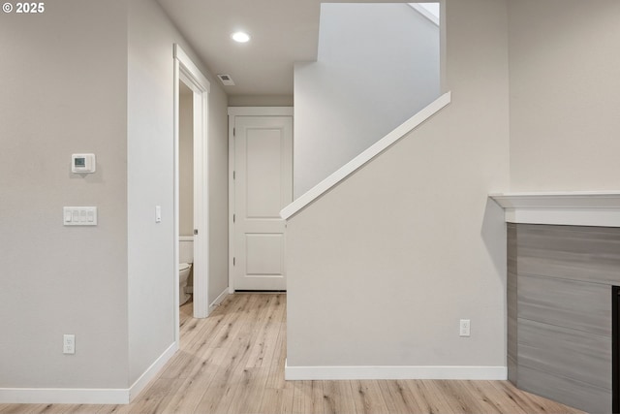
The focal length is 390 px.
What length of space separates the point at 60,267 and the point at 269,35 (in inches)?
86.9

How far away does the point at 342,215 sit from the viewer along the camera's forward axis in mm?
2461

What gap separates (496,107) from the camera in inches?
97.4

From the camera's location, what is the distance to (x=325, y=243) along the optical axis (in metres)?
2.46

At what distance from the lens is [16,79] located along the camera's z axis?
2.13 m

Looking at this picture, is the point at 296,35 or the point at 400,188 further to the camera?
the point at 296,35

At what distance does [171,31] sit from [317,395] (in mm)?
2652

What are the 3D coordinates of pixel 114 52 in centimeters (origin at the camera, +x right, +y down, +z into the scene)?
(-106, -84, 214)

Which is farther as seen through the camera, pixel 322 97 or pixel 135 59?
pixel 322 97

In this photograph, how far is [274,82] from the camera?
4367 mm

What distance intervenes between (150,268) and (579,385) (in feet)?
8.31

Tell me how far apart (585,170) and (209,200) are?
3.10 meters

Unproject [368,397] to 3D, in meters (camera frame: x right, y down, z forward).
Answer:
(0.33, 1.08, 2.24)

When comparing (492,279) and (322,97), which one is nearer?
(492,279)

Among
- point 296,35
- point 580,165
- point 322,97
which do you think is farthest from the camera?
point 322,97

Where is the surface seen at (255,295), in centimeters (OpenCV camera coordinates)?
(-66, 107, 476)

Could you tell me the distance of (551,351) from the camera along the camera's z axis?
219 cm

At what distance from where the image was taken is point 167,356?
2744 mm

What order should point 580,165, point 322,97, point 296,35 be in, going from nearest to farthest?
1. point 580,165
2. point 296,35
3. point 322,97

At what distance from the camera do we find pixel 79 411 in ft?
6.81

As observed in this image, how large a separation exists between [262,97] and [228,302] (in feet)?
8.19

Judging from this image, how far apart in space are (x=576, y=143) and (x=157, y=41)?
8.54 feet

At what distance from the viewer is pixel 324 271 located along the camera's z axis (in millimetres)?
2463
